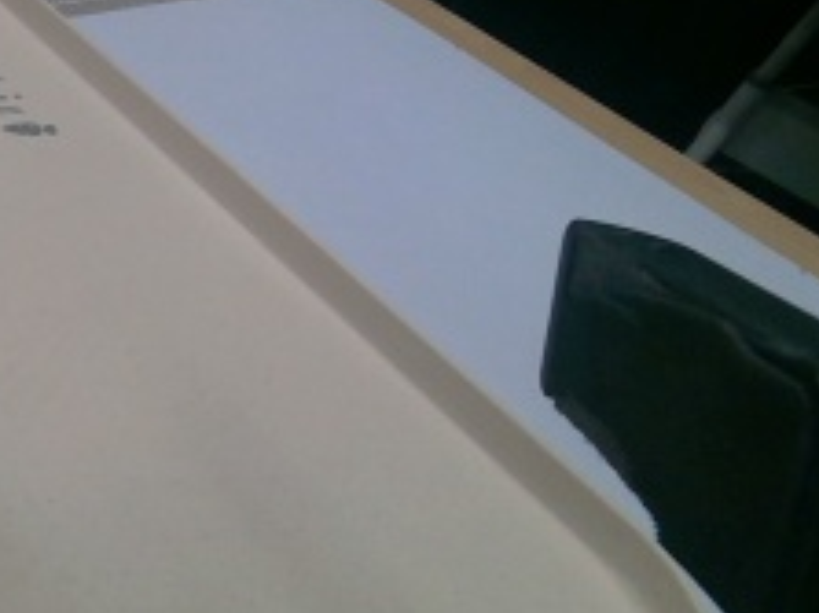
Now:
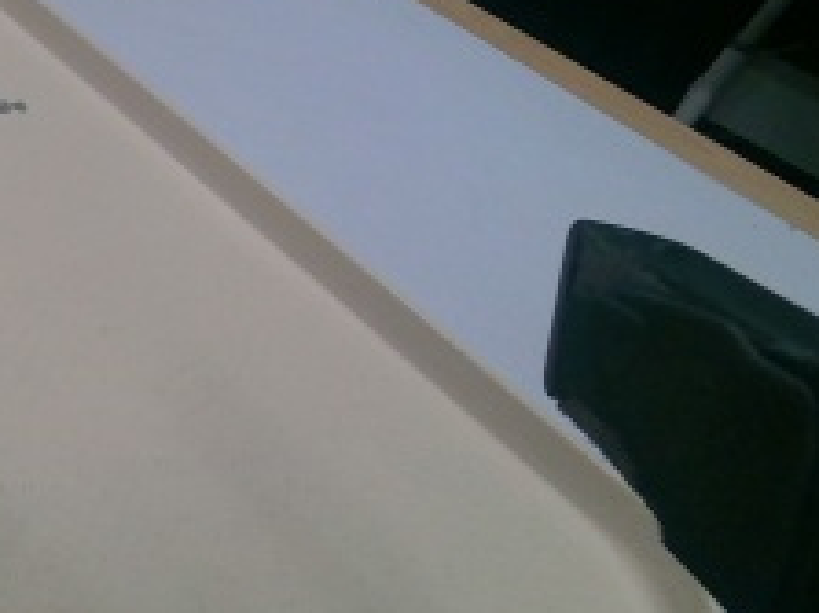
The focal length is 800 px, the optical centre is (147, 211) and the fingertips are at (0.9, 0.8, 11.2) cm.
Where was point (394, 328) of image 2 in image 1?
[400, 352]
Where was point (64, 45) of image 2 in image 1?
[91, 68]
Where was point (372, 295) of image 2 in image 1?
[380, 320]
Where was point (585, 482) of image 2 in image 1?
[579, 505]
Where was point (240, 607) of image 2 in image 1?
out of view
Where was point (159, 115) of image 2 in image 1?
[183, 141]
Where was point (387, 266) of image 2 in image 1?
[394, 291]
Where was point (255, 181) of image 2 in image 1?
[272, 207]
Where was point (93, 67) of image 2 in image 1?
[120, 92]
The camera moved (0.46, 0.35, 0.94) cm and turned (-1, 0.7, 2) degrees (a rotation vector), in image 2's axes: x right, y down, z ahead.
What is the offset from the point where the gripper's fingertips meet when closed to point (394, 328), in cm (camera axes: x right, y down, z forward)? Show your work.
Same point in image 1: (400, 352)
Lens distortion: small
With the camera's turn undone = (400, 352) rotated by (1, -0.7, -2) degrees = (393, 328)
Shift in x = 393 - 394 = -1 px, too small to triangulate
Depth by eye ~ 23.6 cm
Right of the camera = (x - centre x) * depth / focal length = (394 - 147) * 23.6 / 800 = 7.3 cm
Down from the camera = (y - centre y) * depth / focal length = (328 - 211) * 23.6 / 800 = 3.5 cm
From the fingertips = (right, down, depth) - fingertips = (7.3, 3.5, 23.6) - (0.9, 0.8, 11.2) = (6.4, 2.7, 12.4) cm
Is that point where the fingertips would close? no
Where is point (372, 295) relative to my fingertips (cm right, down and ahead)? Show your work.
Same point in image 1: (380, 320)
Lens distortion: small
With the camera's turn undone = (380, 320) rotated by (1, -0.7, -2) degrees = (372, 297)
Shift in y = 297 - 295 = 2 px, too small to triangulate
Depth by eye ~ 24.0 cm
Right of the camera = (x - centre x) * depth / focal length = (372 - 147) * 24.0 / 800 = 6.8 cm
Down from the camera = (y - centre y) * depth / focal length = (295 - 211) * 24.0 / 800 = 2.5 cm
From the fingertips = (right, down, depth) - fingertips = (6.8, 2.5, 24.0) - (0.9, 0.8, 11.2) = (5.9, 1.7, 12.8) cm
Is that point where the fingertips would close? no
